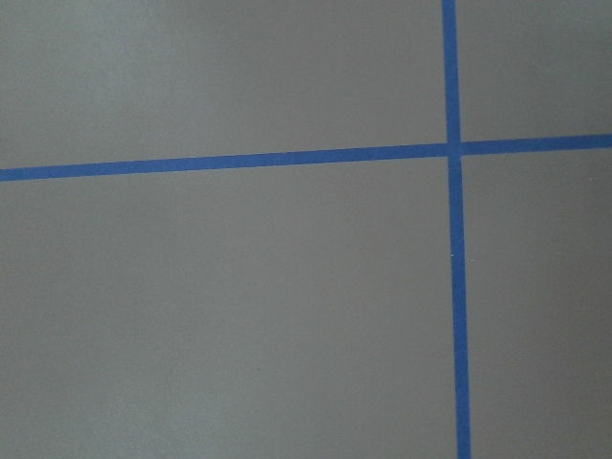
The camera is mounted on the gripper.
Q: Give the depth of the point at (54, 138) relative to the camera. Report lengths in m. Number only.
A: 0.360
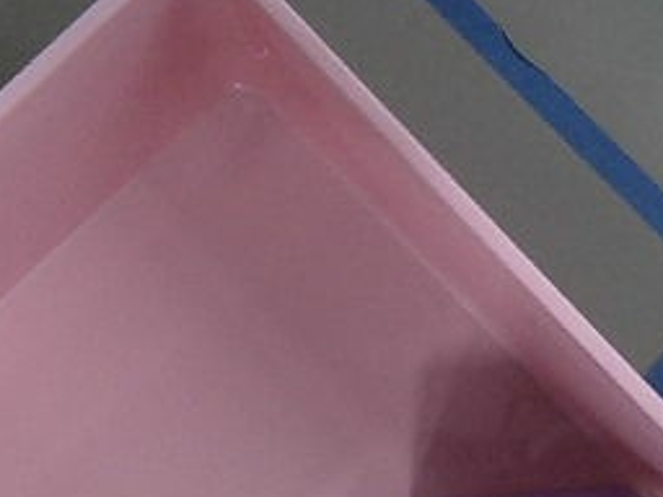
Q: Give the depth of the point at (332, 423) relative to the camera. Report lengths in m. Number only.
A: 0.337
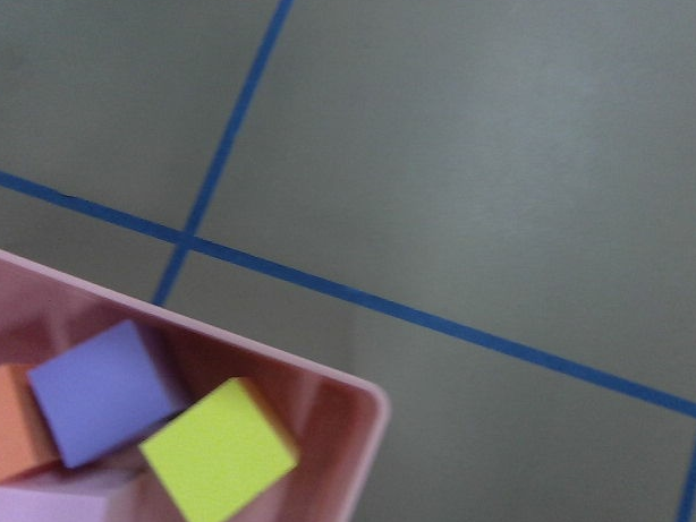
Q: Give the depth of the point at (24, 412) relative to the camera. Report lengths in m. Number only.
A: 0.297
